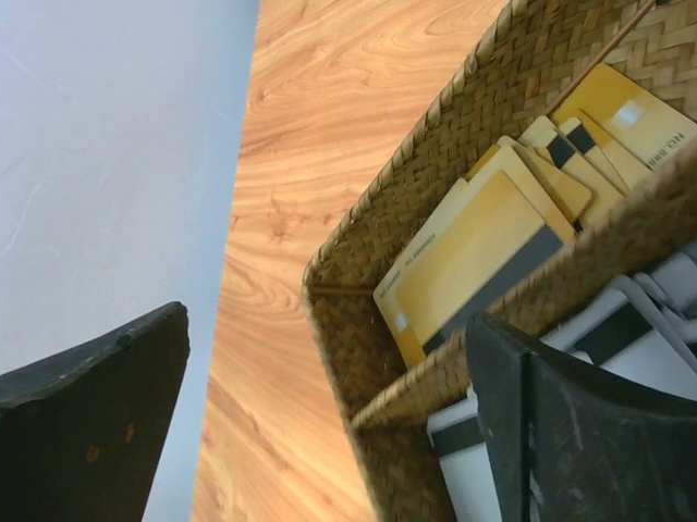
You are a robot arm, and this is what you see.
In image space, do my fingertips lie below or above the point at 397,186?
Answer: Below
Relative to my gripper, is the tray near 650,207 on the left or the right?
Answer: Right
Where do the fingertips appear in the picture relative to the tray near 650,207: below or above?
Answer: Below
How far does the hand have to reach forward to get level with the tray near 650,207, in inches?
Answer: 0.5 in
